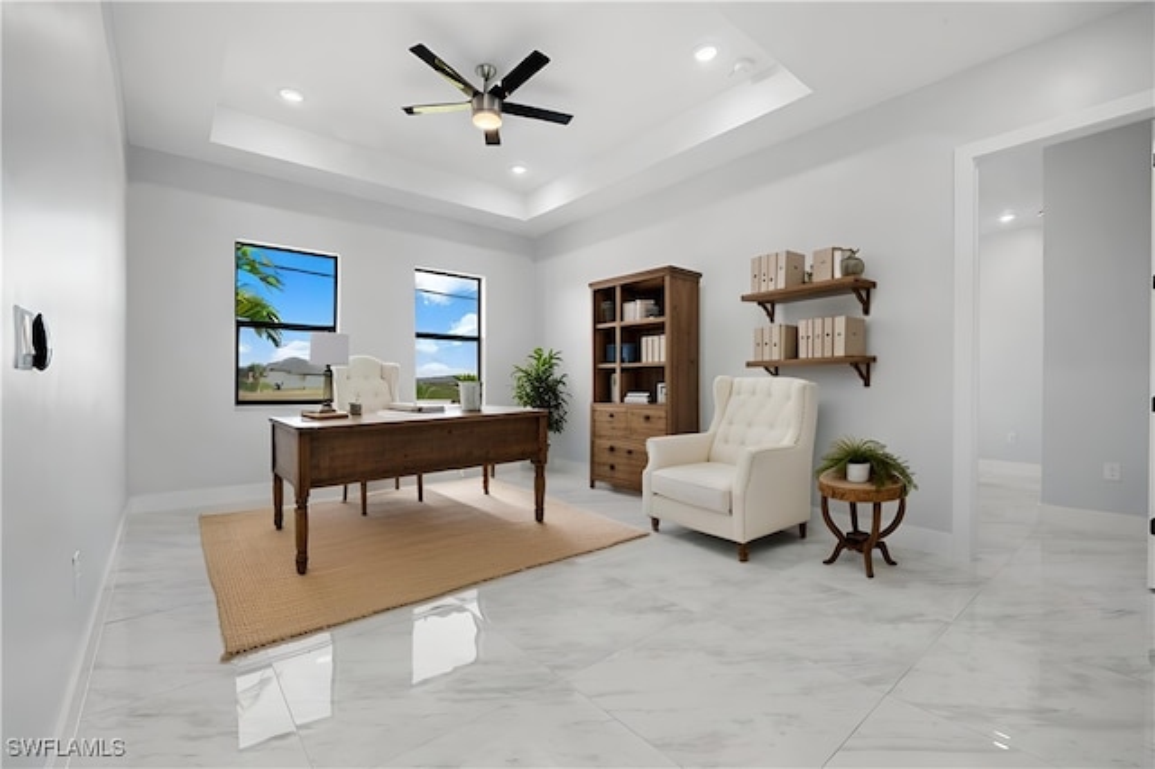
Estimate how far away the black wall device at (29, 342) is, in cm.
123.6
